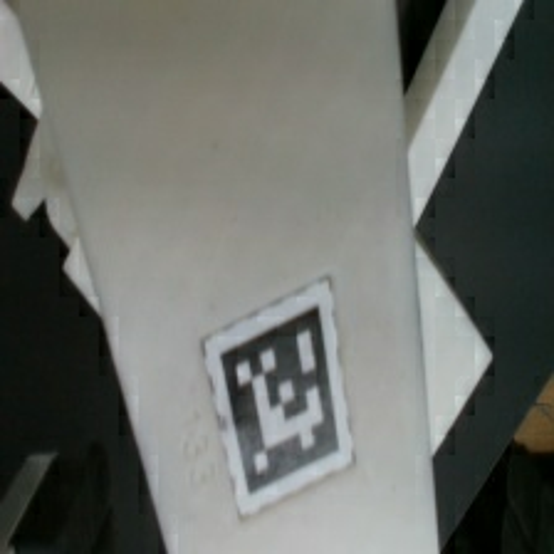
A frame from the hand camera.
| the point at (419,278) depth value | 10.9 cm |
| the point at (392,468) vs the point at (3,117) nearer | the point at (392,468) |
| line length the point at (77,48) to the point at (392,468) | 7.2 cm |
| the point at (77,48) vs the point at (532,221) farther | the point at (532,221) |
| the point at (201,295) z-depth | 6.9 cm |
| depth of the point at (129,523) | 28.8 cm |
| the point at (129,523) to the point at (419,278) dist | 25.5 cm |
